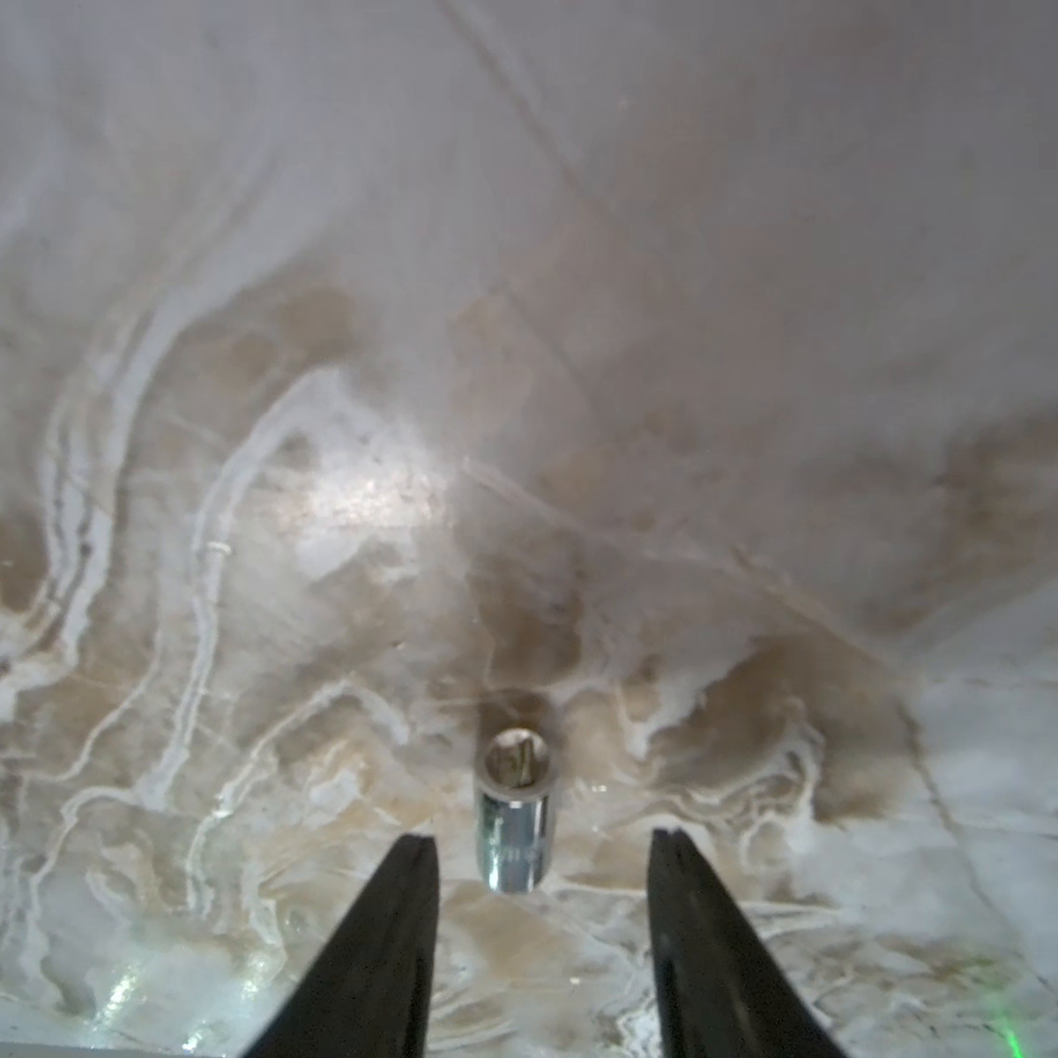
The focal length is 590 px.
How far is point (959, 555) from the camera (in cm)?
7.5
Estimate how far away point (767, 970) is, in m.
0.066
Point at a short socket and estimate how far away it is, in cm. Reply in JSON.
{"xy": [514, 762], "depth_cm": 9.5}
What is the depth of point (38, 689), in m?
0.104
